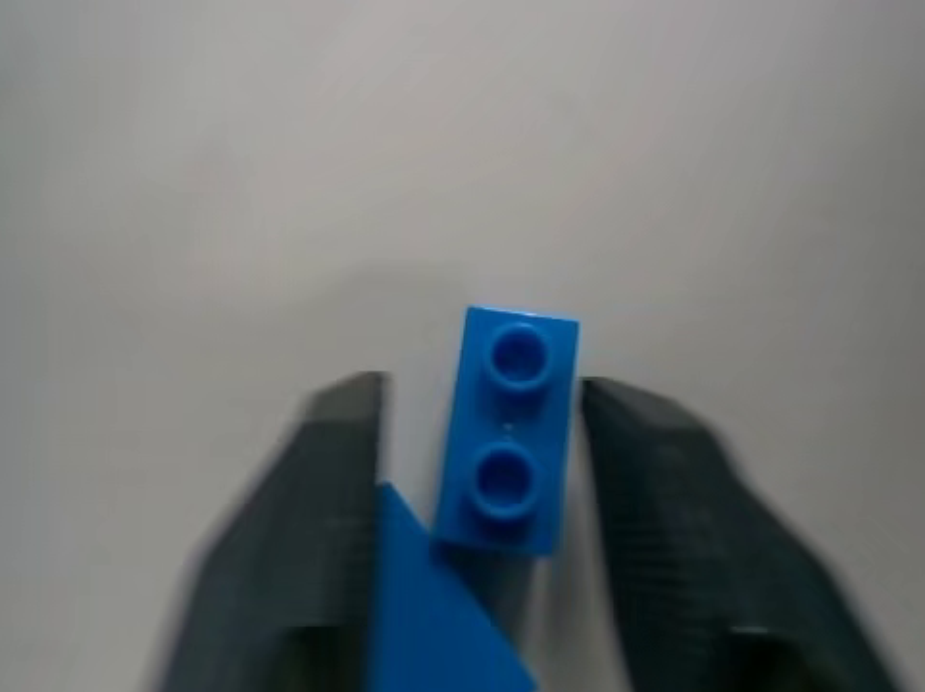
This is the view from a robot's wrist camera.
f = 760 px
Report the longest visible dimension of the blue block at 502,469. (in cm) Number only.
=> 3
